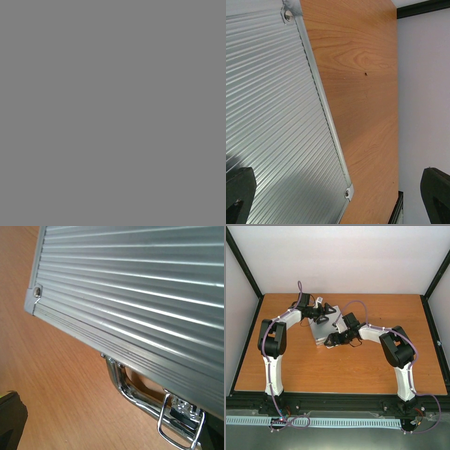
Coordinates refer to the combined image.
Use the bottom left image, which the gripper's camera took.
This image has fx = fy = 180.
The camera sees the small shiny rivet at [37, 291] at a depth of 4.1 in.
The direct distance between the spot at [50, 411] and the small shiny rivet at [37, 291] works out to 6.0 in.
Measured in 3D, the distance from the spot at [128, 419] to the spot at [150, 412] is 1.1 in.
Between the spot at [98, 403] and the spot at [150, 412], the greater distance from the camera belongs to the spot at [98, 403].
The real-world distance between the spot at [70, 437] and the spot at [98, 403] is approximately 2.2 in.
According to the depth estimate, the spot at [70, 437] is 7.0 in from the camera.
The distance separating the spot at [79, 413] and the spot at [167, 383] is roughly 5.3 in.
